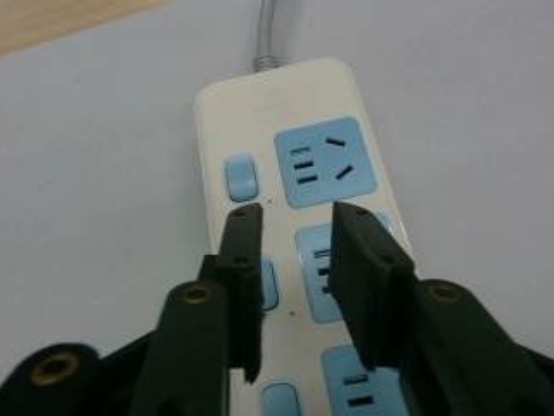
What is the distance between the camera and the spot at (454, 144) (centimetres)? No need to be exact. Answer in a sentence. Answer: It's 18 centimeters away.
closer to camera: the spot at (489, 118) or the strip at pixel (315, 163)? Tell me briefly. Answer: The strip at pixel (315, 163), it seems.
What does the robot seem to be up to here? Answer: It seems to be positioning its open gripper over a power strip, perhaps to pick it up or press one of its switches.
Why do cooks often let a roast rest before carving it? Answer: Resting helps the meat hold on to its juices, so less runs out when it is sliced.
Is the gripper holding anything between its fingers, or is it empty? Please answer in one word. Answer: Empty
Less than 10 centimeters from the camera: is that where the spot at (168, 274) is? Answer yes or no. Answer: No
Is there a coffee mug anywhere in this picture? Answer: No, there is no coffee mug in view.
From the camera's point of view, is the spot at (371, 319) or the spot at (312, 392) farther away? Answer in a sentence. Answer: The spot at (312, 392) is further away.
